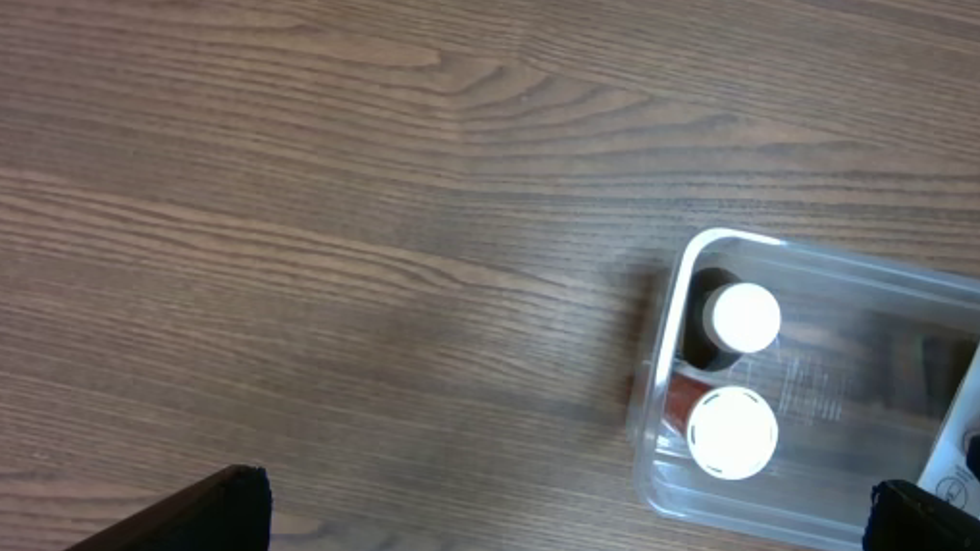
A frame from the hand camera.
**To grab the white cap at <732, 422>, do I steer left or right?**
right

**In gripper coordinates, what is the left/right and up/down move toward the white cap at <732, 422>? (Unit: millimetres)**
62 millimetres to the right / 77 millimetres down

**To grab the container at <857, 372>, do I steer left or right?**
right

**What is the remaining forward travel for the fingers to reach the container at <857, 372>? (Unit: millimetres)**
roughly 250 millimetres

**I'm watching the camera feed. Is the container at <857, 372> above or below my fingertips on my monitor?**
above

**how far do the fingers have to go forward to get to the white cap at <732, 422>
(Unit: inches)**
roughly 4.5 inches

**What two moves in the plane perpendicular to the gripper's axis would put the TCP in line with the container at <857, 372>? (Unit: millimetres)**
179 millimetres to the right / 148 millimetres down

